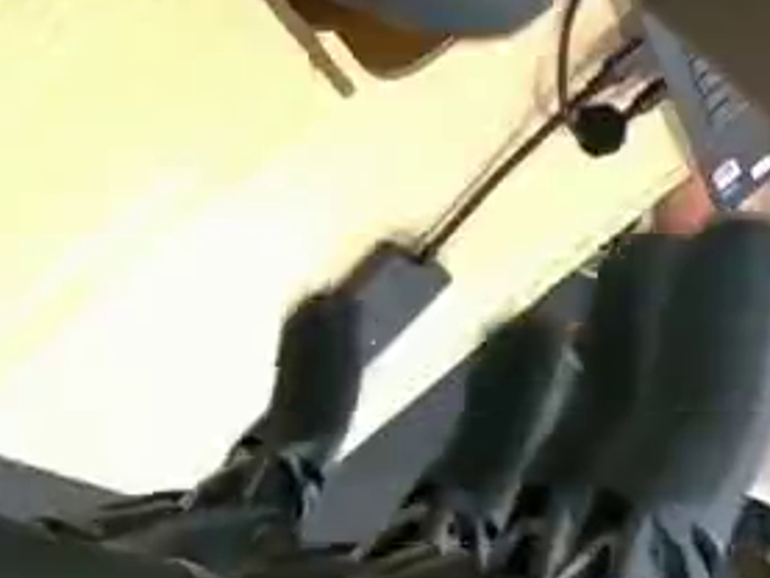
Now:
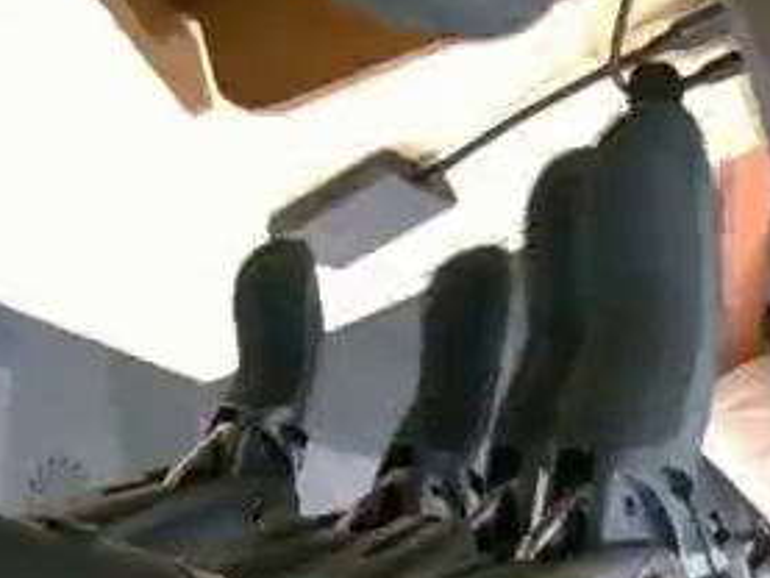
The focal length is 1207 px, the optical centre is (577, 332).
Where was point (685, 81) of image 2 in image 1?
[623, 117]
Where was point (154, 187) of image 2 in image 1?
[194, 318]
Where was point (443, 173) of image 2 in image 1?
[436, 253]
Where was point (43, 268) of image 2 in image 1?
[103, 426]
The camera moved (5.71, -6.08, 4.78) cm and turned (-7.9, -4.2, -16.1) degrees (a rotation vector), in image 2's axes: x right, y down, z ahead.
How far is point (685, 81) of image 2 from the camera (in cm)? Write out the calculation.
Match in image 1: (623, 117)
Lens distortion: small
With the camera's turn undone = (623, 117) rotated by (7.9, 4.2, 16.1) degrees = (798, -25)
Parallax in x = 798 − 685 = 113 px
Pixels from centre = 798 − 577 = 221 px
Depth = (focal length × move right − pixels from centre × move ahead) ÷ parallax = (1207 × 5.71 − 221 × 4.78) ÷ 113 = (6891.97 − 1056.38) ÷ 113 = 5835.59 ÷ 113 = 51.6 cm
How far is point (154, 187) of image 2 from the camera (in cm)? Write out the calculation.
Match in image 1: (194, 318)
Lens distortion: small
With the camera's turn undone = (194, 318) rotated by (7.9, 4.2, 16.1) degrees = (325, 61)
Parallax in x = 325 − 154 = 171 px
Pixels from centre = 325 − 577 = -252 px
Depth = (focal length × move right − pixels from centre × move ahead) ÷ parallax = (1207 × 5.71 − (-252) × 4.78) ÷ 171 = (6891.97 − (-1204.56)) ÷ 171 = 8096.53 ÷ 171 = 47.3 cm
